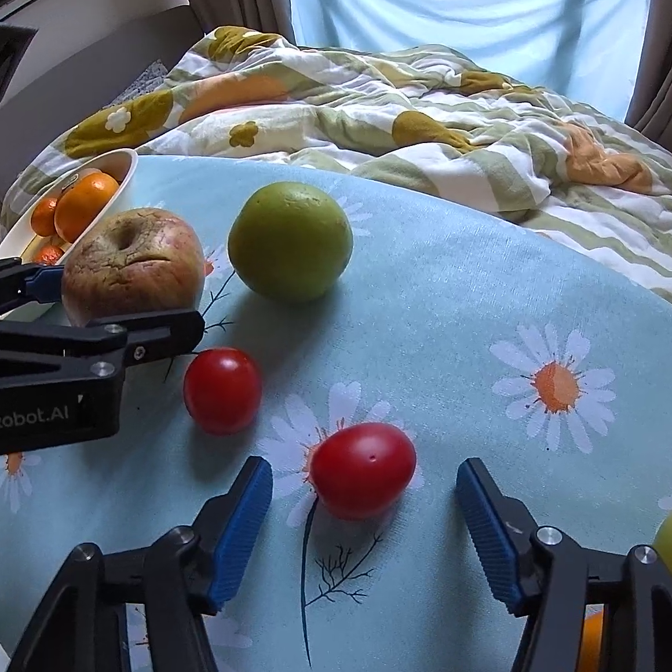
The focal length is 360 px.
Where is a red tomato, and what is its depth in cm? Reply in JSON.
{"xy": [362, 469], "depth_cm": 10.3}
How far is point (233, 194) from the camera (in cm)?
21.0
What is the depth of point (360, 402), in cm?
13.9
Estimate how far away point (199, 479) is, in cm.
12.9
